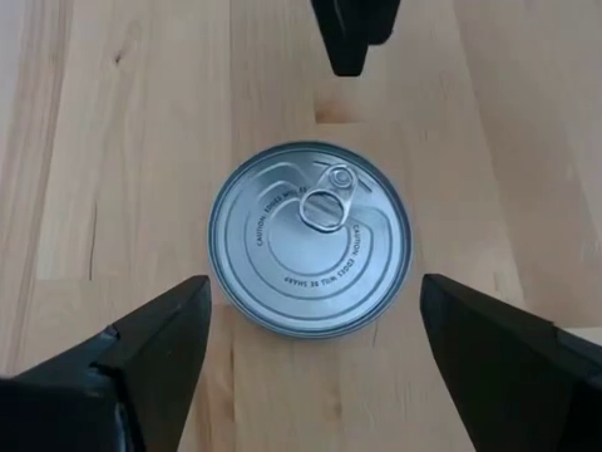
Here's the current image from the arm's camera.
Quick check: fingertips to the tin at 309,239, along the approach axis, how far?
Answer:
The forward offset of the tin at 309,239 from the gripper's fingertips along the gripper's pointing direction is 6.4 cm.
